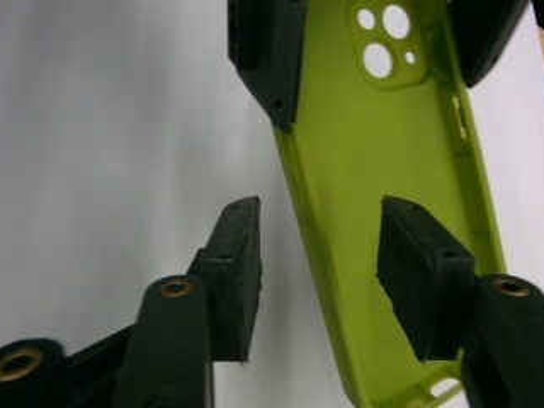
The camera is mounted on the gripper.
Between the case near [373, 153] and pixel [289, 300], the greater distance from the camera belongs to pixel [289, 300].
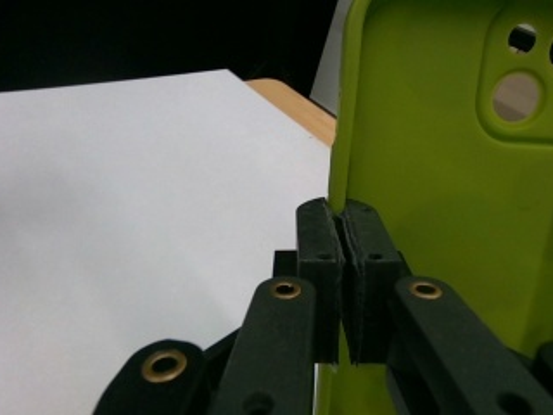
Between pixel [527, 220] and pixel [26, 30], the greater distance from the camera belongs to pixel [26, 30].
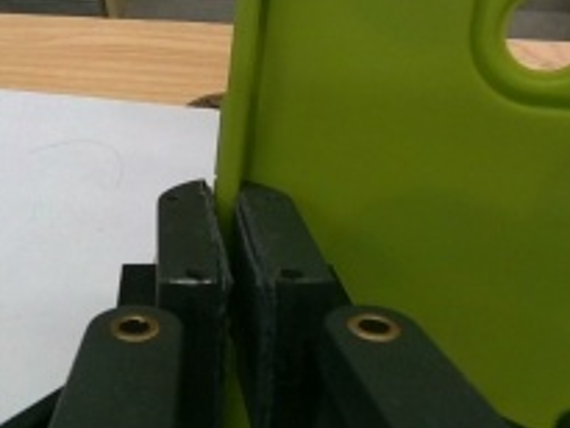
Between pixel [268, 332] and the green phone case near [468, 223], the greater distance from the camera belongs to the green phone case near [468, 223].
